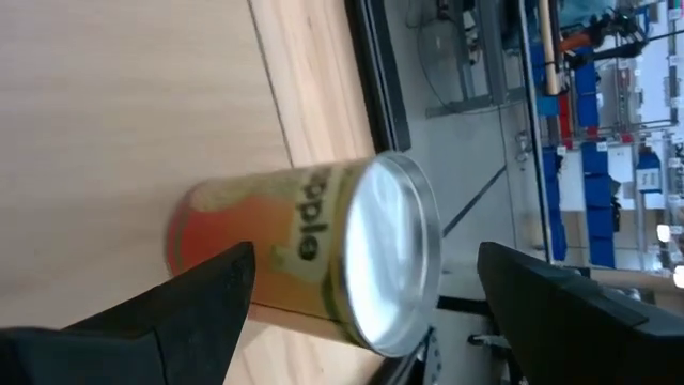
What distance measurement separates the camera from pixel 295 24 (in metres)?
0.298

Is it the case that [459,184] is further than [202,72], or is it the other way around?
[459,184]

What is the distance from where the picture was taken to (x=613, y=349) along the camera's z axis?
0.201 feet

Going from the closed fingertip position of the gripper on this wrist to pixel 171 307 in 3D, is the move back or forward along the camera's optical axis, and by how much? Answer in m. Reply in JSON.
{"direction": "back", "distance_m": 0.045}

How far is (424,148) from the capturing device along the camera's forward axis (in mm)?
2533

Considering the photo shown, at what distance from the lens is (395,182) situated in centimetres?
12.1

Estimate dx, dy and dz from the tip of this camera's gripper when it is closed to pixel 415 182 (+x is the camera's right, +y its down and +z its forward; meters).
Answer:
(0.018, -0.024, 0.022)

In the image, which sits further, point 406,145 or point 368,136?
point 406,145

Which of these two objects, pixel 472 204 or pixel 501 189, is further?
pixel 501 189

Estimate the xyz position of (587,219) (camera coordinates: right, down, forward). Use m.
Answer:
(3.306, 0.323, 4.595)

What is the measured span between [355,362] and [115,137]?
0.959 ft

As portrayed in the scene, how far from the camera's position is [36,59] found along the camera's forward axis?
12.2cm

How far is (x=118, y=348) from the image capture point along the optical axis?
0.049 m

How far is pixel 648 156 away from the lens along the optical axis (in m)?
4.067

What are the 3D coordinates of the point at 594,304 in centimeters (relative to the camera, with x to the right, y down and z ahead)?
(4.9, 2.1, 6.6)

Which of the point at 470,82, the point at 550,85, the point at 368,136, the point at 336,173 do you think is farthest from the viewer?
the point at 470,82

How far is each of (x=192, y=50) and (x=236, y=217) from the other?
0.097 metres

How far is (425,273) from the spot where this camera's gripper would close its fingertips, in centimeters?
3.8

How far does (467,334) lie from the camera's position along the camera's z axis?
3130mm

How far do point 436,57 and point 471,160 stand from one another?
110.9 centimetres

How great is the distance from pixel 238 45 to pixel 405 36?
8.124 ft

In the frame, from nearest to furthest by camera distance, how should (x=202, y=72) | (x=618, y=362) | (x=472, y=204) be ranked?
(x=618, y=362)
(x=202, y=72)
(x=472, y=204)

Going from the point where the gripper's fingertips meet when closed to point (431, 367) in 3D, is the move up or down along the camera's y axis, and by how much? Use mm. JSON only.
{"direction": "down", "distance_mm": 194}

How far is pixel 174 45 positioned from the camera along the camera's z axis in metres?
0.163

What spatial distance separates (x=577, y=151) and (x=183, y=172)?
211.88 inches

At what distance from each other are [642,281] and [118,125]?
19.086 feet

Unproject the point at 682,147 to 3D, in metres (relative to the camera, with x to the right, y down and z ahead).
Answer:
(3.836, -0.544, 3.857)
